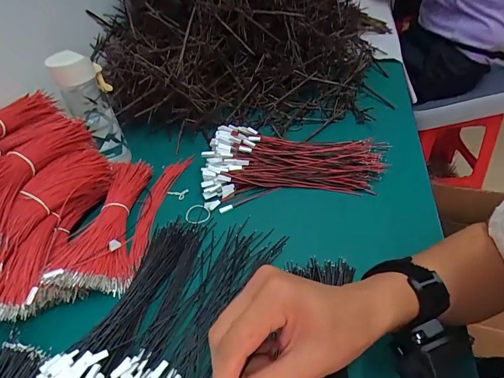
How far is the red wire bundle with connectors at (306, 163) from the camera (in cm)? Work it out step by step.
Edge pixels: (200, 154), (384, 171)
Physical size ≈ 28.2 cm
Size in the image = √((384 - 200)² + (171 - 154)²) = 185 px
Focal length ≈ 340 px
Depth = focal length × physical size / size in the image = 340 × 28.2 / 185 = 51.8 cm
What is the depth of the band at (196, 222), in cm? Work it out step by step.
Edge pixels: (185, 214), (210, 214)
Physical size ≈ 3.6 cm
Size in the image = 210 - 185 = 25 px
Depth = focal length × physical size / size in the image = 340 × 3.6 / 25 = 49.0 cm
